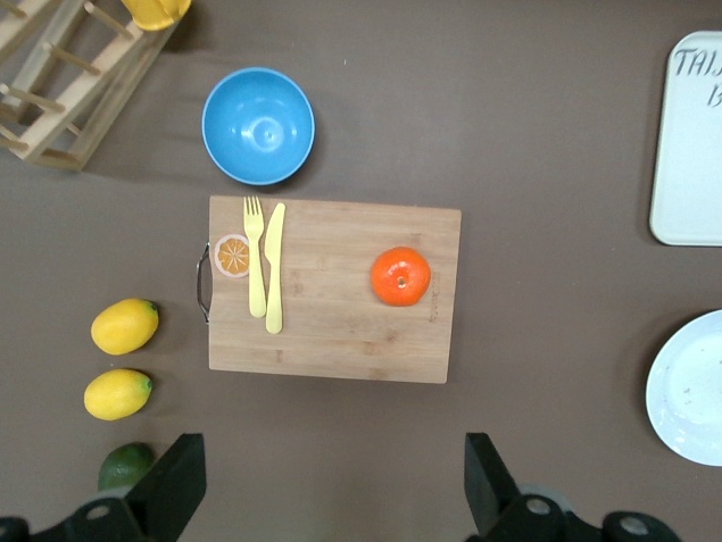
> Can you tell how far the spot at (25, 497) is from the camera? Give it in millimeters.
646 mm.
> What's the range from the camera to the spot at (538, 307)? Give it in millimeters.
602 mm.
> What depth does the camera see the spot at (274, 511) at? Give it in millimeters.
643 mm.
> Distance, the spot at (25, 497) to the spot at (75, 499)? Give it in millimeters.
73 mm.
> What is the distance between the camera and the spot at (75, 499)? Give it in millimeters.
645 mm.
> How far does the spot at (35, 251) lie from the point of view of this shot? Give it in millimeters.
601 mm.
> Can you tell how far the spot at (305, 203) is from the camera? Give it in millimeters.
577 mm.
